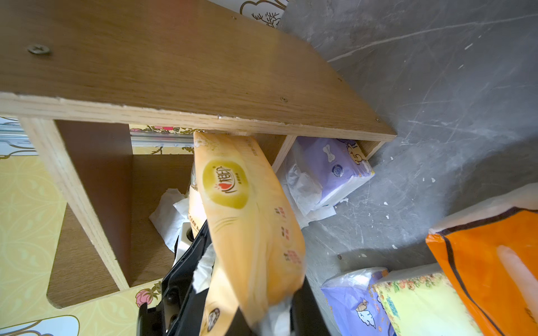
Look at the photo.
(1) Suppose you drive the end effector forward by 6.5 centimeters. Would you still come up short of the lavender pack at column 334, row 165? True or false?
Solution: true
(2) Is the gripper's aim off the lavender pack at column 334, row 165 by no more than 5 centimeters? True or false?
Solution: false
